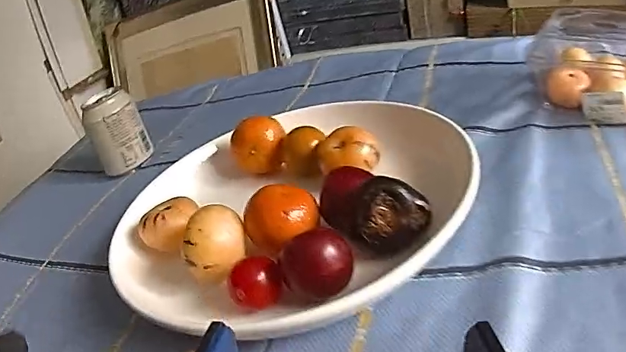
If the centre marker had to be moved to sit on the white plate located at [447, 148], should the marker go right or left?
Right
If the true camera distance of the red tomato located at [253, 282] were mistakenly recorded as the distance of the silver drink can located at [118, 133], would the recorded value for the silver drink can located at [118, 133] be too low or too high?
Too low
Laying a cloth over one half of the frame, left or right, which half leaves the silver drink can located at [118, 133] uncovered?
Right
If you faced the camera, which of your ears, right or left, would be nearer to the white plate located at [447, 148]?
Left
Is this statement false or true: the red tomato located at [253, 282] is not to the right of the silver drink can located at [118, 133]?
False
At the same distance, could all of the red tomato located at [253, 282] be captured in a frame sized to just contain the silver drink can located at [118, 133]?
Yes
